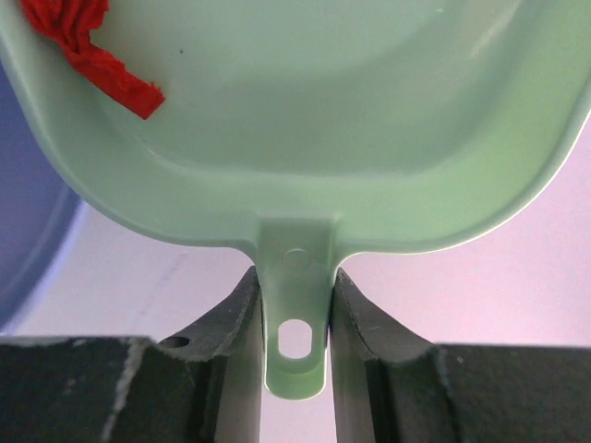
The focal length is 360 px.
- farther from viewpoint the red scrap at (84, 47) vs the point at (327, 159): The point at (327, 159).
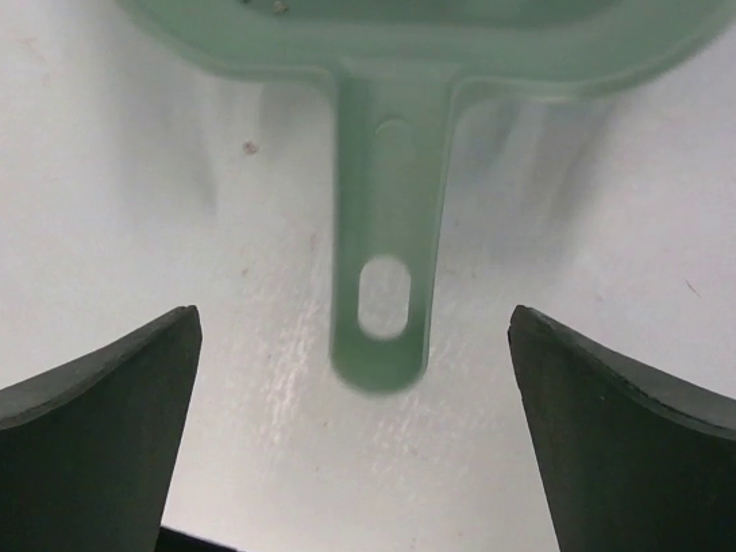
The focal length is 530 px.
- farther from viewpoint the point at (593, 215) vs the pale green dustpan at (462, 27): The point at (593, 215).
